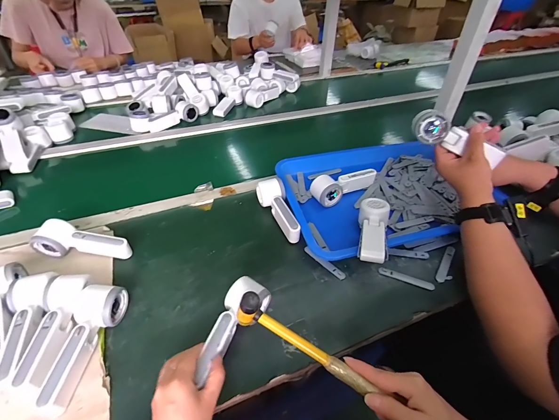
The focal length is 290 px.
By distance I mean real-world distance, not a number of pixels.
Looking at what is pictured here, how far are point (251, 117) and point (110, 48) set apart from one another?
3.309 ft

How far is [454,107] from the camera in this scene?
2.516 ft

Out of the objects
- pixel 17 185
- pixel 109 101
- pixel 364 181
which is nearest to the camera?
pixel 364 181

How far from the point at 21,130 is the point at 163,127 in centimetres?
36.1

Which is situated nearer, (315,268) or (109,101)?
(315,268)

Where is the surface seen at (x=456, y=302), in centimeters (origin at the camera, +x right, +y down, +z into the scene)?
(31.0, 16.2, 50.2)

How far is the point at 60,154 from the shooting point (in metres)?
0.816

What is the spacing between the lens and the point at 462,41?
27.81 inches

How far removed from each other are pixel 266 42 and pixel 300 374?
1.703 meters

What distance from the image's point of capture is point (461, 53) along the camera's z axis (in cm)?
71.1

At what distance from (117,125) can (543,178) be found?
118.6 cm

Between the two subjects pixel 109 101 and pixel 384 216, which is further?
pixel 109 101

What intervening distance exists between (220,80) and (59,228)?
2.763 feet

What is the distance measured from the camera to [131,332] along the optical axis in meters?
0.443

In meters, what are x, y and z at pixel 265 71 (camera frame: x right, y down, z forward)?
(-0.060, -0.574, 1.192)

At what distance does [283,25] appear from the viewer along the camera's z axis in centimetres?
185.8

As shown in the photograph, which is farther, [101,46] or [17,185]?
[101,46]

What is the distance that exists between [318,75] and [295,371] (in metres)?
1.307

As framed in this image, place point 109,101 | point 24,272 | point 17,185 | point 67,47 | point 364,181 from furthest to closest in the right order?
1. point 67,47
2. point 109,101
3. point 17,185
4. point 364,181
5. point 24,272

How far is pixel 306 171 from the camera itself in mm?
788

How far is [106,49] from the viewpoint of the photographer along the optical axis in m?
1.494

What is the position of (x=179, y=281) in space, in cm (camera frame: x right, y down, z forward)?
(-17.7, 12.8, 51.1)

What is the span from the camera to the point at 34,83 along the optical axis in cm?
118.4
